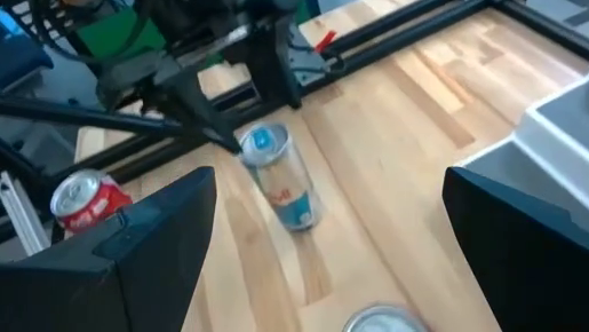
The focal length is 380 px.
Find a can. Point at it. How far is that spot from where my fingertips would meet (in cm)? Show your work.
Where the fingertips would meet: pixel (341, 187), depth: about 10.9 cm
Can: pixel (272, 160), depth: about 33.0 cm
Forward = object depth - fingertip depth = 33.0 - 10.9 = 22.1 cm
Right of the fingertips: about -3.9 cm
Down from the fingertips: about 1.4 cm
Straight-line distance = sqrt(forward^2 + right^2 + down^2) = sqrt(22.1^2 + (-3.9)^2 + 1.4^2) = 22.5 cm
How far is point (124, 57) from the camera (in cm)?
23.6
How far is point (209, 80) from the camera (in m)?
0.670
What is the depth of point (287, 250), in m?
0.411
